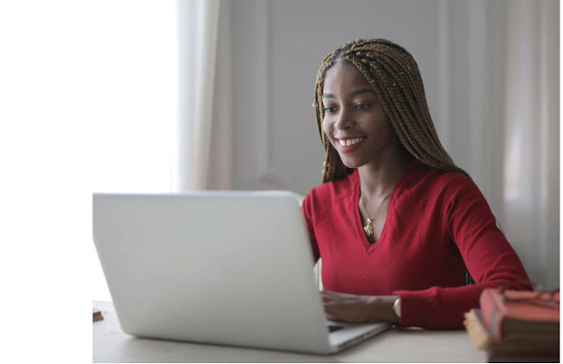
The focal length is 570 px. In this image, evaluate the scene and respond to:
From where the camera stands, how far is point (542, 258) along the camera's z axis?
7.60 ft

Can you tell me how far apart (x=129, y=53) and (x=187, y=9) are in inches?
14.6

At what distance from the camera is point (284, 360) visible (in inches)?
29.0

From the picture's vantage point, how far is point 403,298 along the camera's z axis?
924 mm

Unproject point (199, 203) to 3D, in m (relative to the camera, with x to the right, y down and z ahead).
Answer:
(-0.11, 0.03, 0.73)

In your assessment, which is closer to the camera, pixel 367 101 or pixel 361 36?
pixel 367 101

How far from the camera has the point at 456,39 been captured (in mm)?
2389

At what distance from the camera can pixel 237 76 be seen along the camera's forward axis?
2.62 meters

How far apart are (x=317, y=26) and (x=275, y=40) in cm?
20

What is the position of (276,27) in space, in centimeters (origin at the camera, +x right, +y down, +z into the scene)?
(-2, -70, 258)

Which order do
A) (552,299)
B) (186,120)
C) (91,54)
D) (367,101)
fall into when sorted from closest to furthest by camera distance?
(552,299) < (367,101) < (91,54) < (186,120)

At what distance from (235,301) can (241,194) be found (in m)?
0.16

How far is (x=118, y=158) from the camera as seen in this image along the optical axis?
75.7 inches

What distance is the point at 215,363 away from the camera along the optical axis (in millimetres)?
738

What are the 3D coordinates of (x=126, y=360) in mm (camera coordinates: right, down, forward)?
(-208, 240, 764)

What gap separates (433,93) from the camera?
2.43m

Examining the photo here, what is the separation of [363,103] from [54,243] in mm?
790

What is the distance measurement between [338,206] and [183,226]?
2.55 feet

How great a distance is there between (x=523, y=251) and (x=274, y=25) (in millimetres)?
1459

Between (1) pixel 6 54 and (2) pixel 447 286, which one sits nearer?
(1) pixel 6 54

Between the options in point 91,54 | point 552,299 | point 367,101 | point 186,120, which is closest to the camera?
point 552,299

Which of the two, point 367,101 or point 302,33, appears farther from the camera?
point 302,33

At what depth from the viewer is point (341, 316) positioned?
3.00ft
